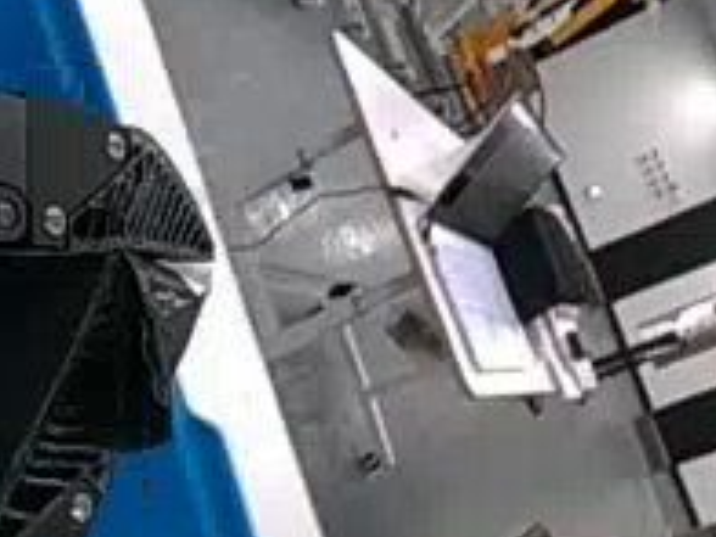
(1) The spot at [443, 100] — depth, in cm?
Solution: 514 centimeters.
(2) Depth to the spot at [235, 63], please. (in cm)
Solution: 285 centimeters.
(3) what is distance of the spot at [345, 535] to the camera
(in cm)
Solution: 213 centimeters.
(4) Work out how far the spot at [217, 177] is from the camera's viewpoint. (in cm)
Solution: 239 centimeters.
